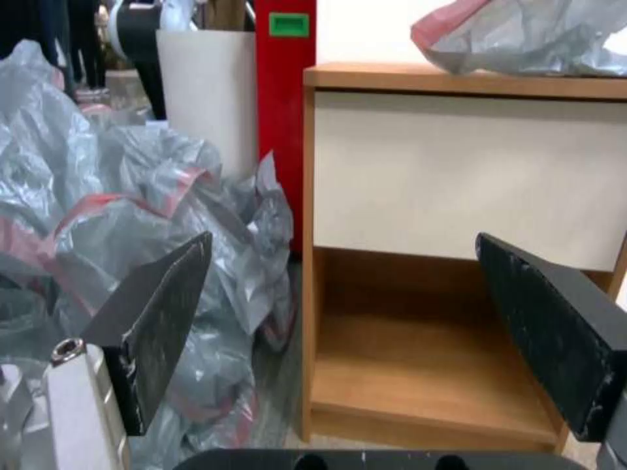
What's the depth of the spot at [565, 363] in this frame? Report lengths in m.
0.079 m
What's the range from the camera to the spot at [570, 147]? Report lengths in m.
0.336 m
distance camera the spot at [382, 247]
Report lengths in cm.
40.3 cm
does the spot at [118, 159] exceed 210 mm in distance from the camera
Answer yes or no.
yes
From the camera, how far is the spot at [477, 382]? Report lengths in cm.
54.2 cm
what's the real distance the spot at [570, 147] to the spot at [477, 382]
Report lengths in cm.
32.9 cm
